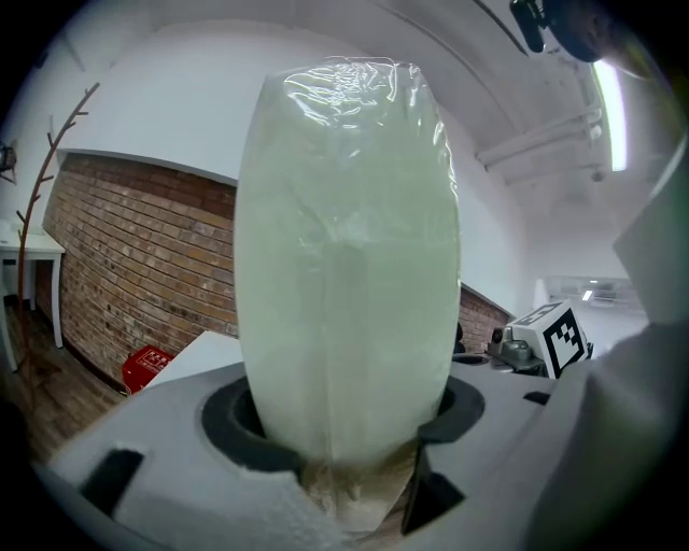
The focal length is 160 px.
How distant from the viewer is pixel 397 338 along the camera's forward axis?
63mm

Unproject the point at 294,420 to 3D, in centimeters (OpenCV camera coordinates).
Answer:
(-2.4, 7.1, 6.1)

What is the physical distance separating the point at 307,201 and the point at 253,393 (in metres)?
0.089

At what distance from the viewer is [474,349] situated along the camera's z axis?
4.455 feet

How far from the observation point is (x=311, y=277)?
6.1 centimetres

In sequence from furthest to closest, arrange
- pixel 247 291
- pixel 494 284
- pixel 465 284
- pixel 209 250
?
pixel 494 284
pixel 465 284
pixel 209 250
pixel 247 291

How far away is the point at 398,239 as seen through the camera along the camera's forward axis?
62mm

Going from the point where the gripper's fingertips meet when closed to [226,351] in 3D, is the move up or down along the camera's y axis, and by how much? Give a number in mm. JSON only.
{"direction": "down", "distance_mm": 265}

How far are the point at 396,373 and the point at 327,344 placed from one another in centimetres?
3.4

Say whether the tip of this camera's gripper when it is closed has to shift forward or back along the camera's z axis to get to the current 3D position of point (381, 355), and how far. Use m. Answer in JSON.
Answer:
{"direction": "back", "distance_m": 0.047}

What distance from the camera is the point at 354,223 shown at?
6.2 cm

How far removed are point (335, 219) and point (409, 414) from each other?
9.9cm

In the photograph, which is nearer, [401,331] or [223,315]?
[401,331]

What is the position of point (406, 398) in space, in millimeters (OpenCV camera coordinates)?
(30, 60, 63)

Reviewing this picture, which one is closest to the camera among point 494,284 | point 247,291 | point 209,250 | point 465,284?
point 247,291

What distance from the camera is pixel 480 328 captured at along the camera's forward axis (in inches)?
54.93

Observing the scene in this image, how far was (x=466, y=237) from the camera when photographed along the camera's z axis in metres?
1.044

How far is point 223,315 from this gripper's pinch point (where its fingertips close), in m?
0.803

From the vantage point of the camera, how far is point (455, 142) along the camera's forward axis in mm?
1042

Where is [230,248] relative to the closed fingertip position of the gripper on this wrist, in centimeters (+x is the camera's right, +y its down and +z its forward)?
(-53.2, -17.4, 55.2)

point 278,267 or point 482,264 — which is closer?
point 278,267

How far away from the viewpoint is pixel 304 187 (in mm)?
60

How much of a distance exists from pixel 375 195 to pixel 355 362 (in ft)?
0.226

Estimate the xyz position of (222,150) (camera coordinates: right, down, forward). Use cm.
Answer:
(-52.1, -53.3, 49.6)

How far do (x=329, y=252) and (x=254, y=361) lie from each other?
2.25 inches
